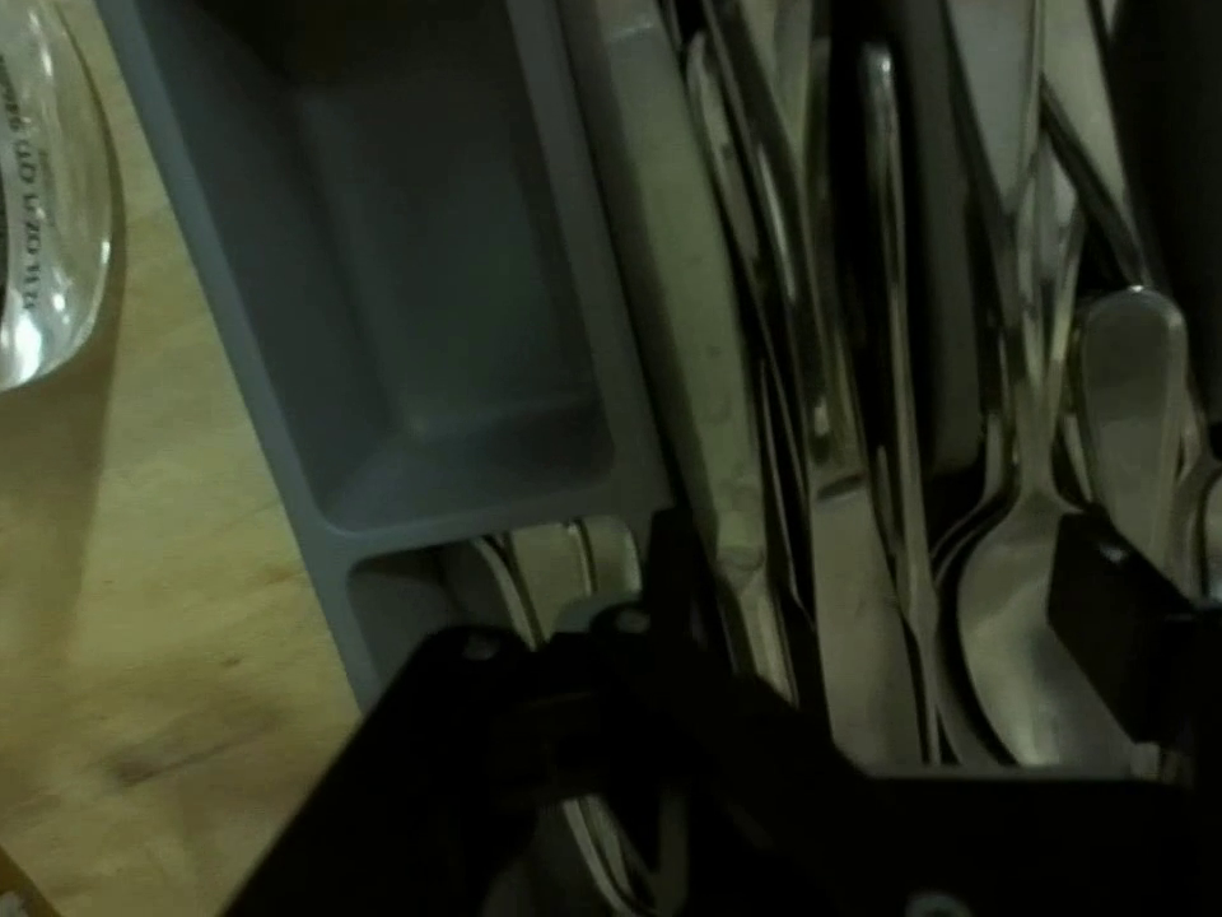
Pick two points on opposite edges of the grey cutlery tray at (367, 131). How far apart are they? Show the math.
Actual span: about 7.3 cm
Edges: (228, 355), (603, 217)
Span in pixels = sqrt((603 - 228)^2 + (355 - 217)^2) = 400 px
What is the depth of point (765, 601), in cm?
19.8
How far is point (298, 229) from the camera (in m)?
0.189
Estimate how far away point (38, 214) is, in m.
0.177
